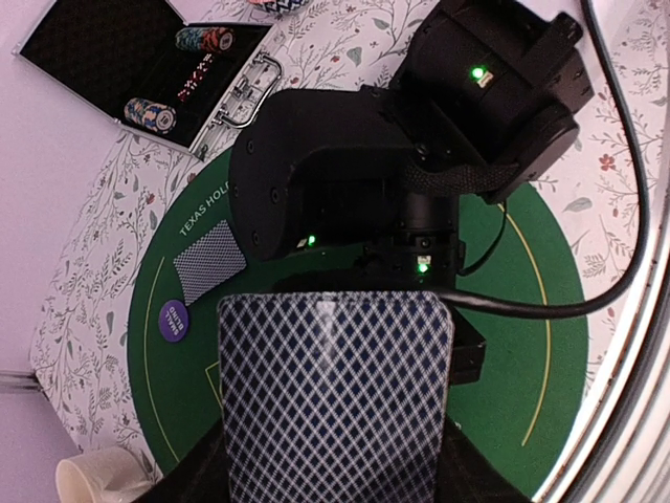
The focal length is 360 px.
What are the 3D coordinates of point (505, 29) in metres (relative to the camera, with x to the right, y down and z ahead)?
(0.069, -0.087, 0.113)

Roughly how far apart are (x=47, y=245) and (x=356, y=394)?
0.62 metres

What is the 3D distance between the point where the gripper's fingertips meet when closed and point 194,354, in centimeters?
29.7

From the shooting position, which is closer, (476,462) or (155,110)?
(476,462)

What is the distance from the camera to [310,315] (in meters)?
0.07

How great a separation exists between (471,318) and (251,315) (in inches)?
9.33

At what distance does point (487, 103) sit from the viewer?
0.410 ft

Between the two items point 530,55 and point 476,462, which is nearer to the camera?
point 476,462

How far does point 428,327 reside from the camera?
0.252ft

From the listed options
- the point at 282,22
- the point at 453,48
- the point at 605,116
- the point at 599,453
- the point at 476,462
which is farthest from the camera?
the point at 282,22

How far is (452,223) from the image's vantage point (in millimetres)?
181

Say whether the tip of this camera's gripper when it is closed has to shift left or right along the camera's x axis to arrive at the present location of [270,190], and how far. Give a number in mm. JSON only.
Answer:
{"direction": "left", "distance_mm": 23}

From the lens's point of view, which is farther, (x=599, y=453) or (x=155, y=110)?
(x=155, y=110)

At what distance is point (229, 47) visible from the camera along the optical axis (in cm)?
43.6

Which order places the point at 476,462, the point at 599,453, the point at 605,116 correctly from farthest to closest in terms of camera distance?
the point at 605,116
the point at 599,453
the point at 476,462

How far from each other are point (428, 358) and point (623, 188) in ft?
1.00

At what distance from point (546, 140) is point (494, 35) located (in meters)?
0.05

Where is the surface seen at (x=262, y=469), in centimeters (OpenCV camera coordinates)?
(-1.6, 5.2, 7.1)

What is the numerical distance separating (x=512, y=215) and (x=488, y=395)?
0.493ft

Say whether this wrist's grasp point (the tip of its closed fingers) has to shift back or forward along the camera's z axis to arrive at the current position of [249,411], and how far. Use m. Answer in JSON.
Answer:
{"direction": "back", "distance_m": 0.021}

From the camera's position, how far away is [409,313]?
7.7 cm

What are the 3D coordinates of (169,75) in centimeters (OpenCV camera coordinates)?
(-24.9, -26.1, 46.4)

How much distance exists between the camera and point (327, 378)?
0.239 ft

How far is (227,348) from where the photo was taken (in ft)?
0.24

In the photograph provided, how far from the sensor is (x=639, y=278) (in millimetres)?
226

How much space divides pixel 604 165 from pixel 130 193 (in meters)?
0.57

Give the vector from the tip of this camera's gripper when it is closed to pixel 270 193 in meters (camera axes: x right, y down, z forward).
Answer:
(-0.023, -0.071, 0.035)
